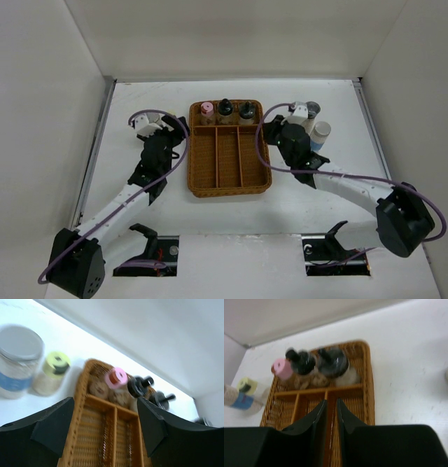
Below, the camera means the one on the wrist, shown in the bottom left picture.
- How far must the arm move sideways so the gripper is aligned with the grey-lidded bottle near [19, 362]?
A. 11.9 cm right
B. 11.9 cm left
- B
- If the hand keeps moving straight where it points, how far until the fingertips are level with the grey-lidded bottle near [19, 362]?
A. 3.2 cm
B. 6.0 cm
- B
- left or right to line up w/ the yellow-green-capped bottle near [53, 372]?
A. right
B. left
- B
